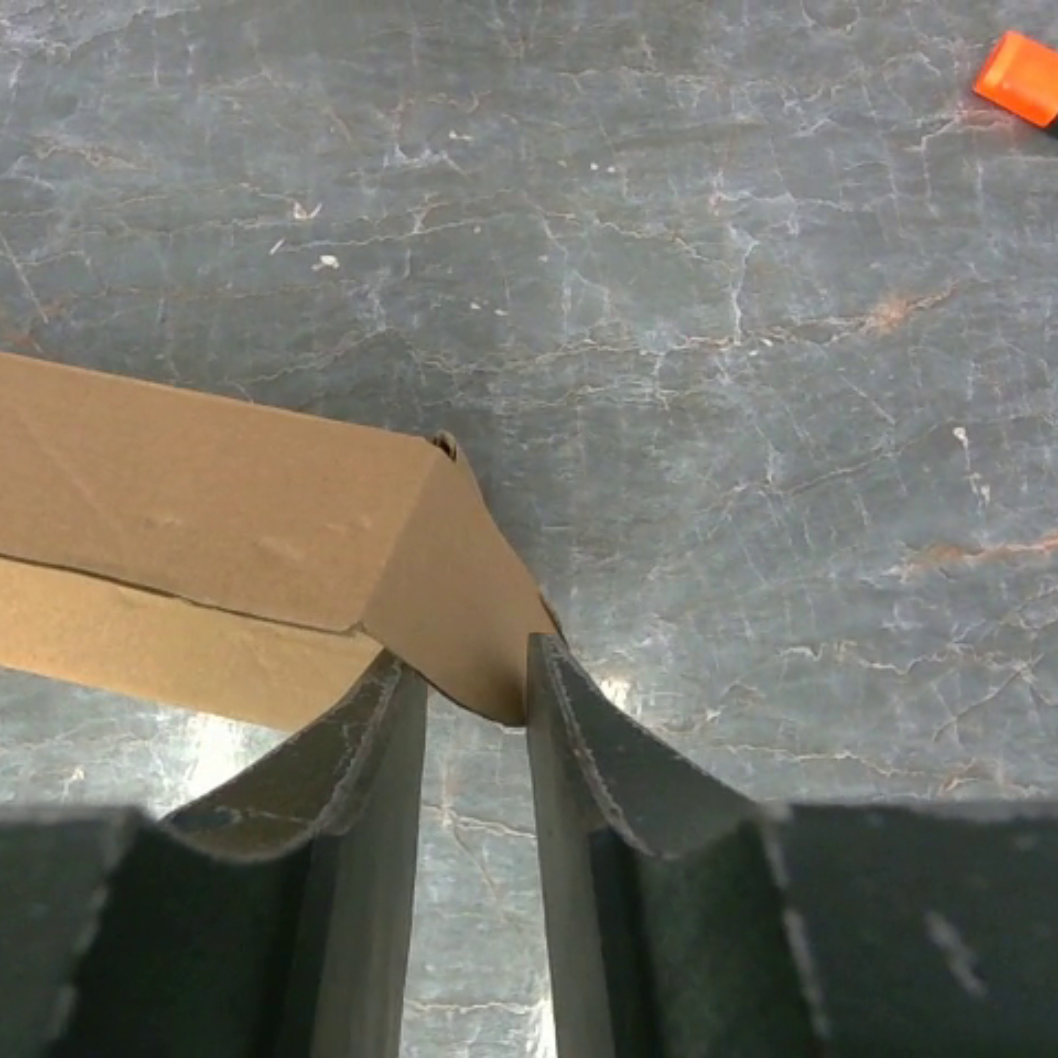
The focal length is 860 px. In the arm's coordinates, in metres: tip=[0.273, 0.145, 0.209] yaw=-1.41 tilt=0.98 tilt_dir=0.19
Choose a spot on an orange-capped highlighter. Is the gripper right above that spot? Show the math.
Orange-capped highlighter: at (1028, 78)
Going straight down, the gripper lands at: (481, 649)
Offset right in the picture: about 0.208 m
Offset up in the picture: about 0.217 m
Picture right, in the arm's axes = (cos(yaw), sin(yaw)) = (cos(-1.41), sin(-1.41)) = (0.160, -0.987)
Picture up, in the arm's axes = (-sin(yaw), cos(yaw)) = (0.987, 0.160)
Move = offset right * picture right + offset up * picture up = 0.208 * (0.160, -0.987) + 0.217 * (0.987, 0.160) = (0.247, -0.171) m
Target = tip + move = (0.273, 0.145) + (0.247, -0.171) = (0.520, -0.026) m
Distance to move = sqrt(0.247^2 + (-0.171)^2) = 0.300 m
Lined up (within 0.02 m)? 0.300 >= 0.02, so no
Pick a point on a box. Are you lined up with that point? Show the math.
Box: at (206, 552)
Going straight down, the gripper lands at: (481, 649)
Offset right in the picture: about -0.046 m
Offset up in the picture: about 0.017 m
Picture right, in the arm's axes = (cos(yaw), sin(yaw)) = (cos(-1.41), sin(-1.41)) = (0.160, -0.987)
Picture up, in the arm's axes = (-sin(yaw), cos(yaw)) = (0.987, 0.160)
Move = offset right * picture right + offset up * picture up = -0.046 * (0.160, -0.987) + 0.017 * (0.987, 0.160) = (0.009, 0.048) m
Target = tip + move = (0.273, 0.145) + (0.009, 0.048) = (0.282, 0.193) m
Distance to move = sqrt(0.009^2 + 0.048^2) = 0.049 m
Lined up (within 0.02 m)? 0.049 >= 0.02, so no
